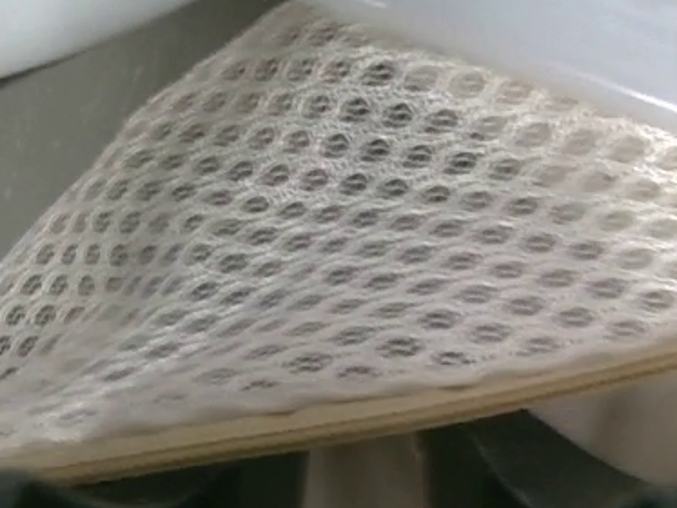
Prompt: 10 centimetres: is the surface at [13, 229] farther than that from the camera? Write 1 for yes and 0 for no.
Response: 1

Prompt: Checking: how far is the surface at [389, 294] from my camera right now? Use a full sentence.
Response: The estimated depth of the surface at [389, 294] from the camera is 7.6 centimetres.

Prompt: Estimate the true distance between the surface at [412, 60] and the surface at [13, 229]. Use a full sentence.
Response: The segment joining the surface at [412, 60] and the surface at [13, 229] has a length of 14.2 centimetres.

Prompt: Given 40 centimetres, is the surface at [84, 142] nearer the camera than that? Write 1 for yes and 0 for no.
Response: 1

